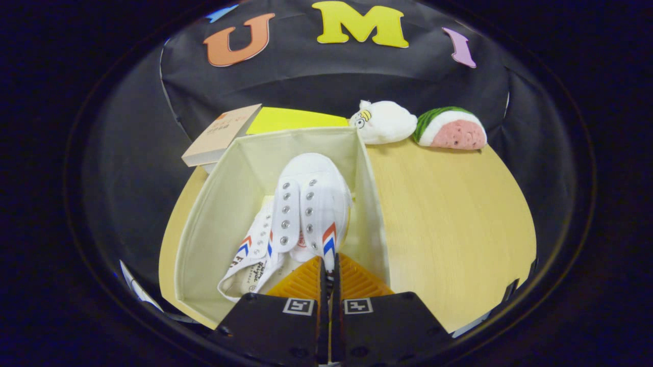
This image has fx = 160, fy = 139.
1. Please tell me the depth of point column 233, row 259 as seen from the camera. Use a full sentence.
The depth of point column 233, row 259 is 0.187 m.
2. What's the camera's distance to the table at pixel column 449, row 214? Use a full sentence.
The table at pixel column 449, row 214 has a depth from the camera of 0.280 m.
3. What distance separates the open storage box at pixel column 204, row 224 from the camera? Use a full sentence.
The distance from the camera to the open storage box at pixel column 204, row 224 is 0.143 m.
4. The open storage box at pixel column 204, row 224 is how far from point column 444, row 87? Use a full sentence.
distance from point column 444, row 87 to the open storage box at pixel column 204, row 224 is roughly 0.921 m
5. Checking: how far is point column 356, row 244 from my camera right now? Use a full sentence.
In camera coordinates, point column 356, row 244 has a depth of 0.246 m.
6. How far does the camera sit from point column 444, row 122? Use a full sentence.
The depth at point column 444, row 122 is 0.335 m.
